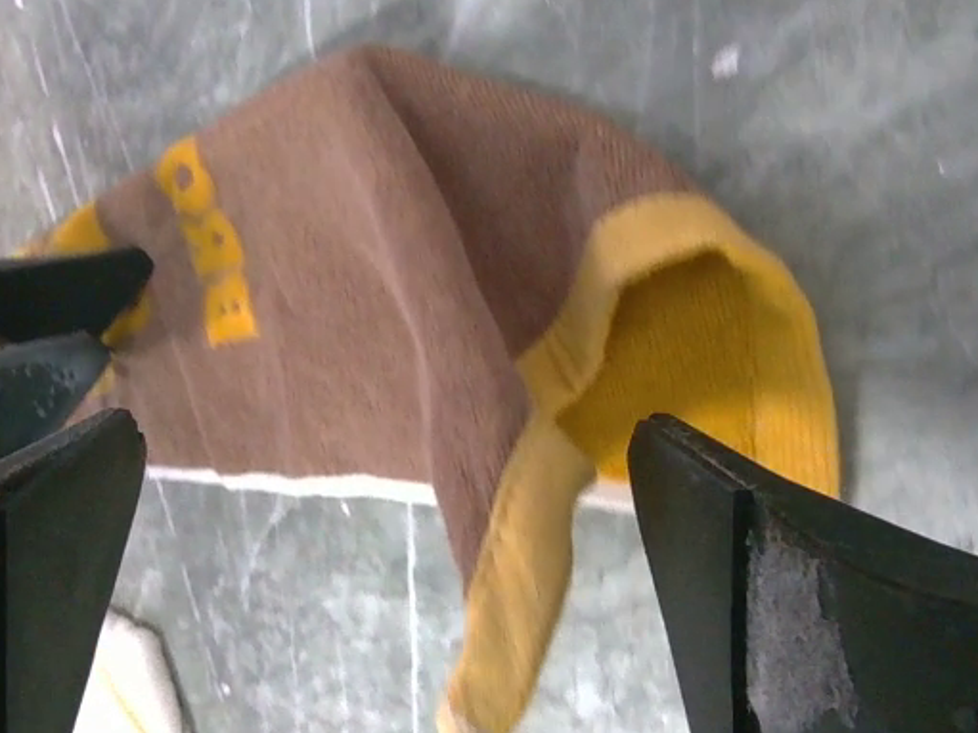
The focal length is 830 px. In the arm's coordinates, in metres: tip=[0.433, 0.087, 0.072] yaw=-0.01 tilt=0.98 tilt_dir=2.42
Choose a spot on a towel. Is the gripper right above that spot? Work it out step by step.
Towel: at (454, 288)
Going straight down, the gripper lands at: (550, 374)
Offset right in the picture ≈ -0.011 m
Offset up in the picture ≈ 0.020 m
Picture right, in the arm's axes = (cos(yaw), sin(yaw)) = (cos(-0.01), sin(-0.01)) = (1.000, -0.010)
Picture up, in the arm's axes = (-sin(yaw), cos(yaw)) = (0.010, 1.000)
Move = offset right × picture right + offset up × picture up = -0.011 × (1.000, -0.010) + 0.020 × (0.010, 1.000) = (-0.011, 0.020) m
Target = tip + move = (0.433, 0.087) + (-0.011, 0.020) = (0.422, 0.107) m
Length of the move = √((-0.011)² + 0.020²) = 0.023 m
Lined up (within 0.02 m)? 0.023 ≥ 0.02, so no
